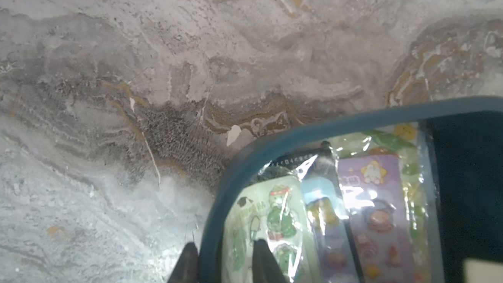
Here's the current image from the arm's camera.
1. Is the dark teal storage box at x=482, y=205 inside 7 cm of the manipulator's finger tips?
no
